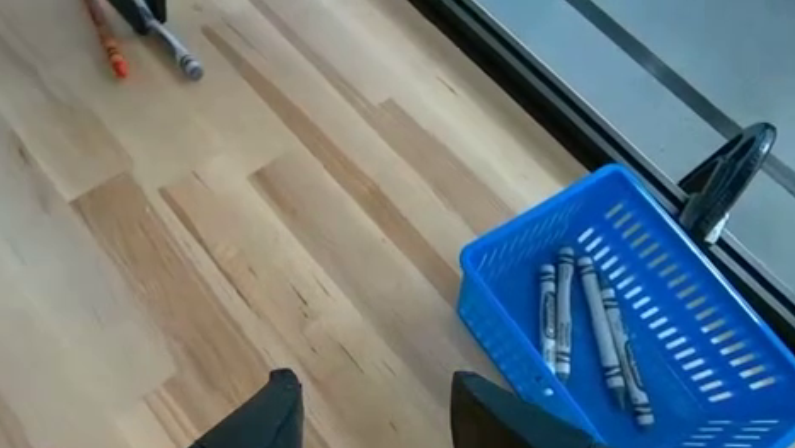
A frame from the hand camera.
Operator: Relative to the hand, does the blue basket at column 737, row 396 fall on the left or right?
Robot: right
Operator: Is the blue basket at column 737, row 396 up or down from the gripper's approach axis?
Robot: Move down.
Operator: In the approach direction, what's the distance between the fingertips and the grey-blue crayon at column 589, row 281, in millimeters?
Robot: About 203 mm.
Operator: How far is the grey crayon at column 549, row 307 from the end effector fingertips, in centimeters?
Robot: It's 22.5 cm.
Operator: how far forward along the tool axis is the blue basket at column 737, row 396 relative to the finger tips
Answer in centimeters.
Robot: About 15.6 cm along the axis.
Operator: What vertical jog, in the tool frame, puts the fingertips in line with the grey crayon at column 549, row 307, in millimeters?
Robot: It's 56 mm down in the gripper's frame.
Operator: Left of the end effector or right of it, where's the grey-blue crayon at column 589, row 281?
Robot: My answer: right.
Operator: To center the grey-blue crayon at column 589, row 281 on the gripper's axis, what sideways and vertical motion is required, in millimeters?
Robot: You'd move 135 mm right and 46 mm down.
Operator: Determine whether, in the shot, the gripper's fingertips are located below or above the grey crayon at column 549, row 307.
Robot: In the shot, the gripper's fingertips are below the grey crayon at column 549, row 307.
